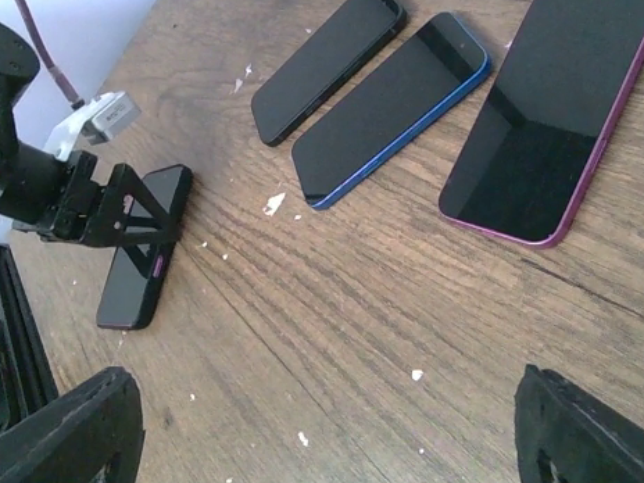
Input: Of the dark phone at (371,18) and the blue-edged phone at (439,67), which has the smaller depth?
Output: The blue-edged phone is in front.
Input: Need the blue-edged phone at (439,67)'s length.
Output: Somewhere around 0.145 m.
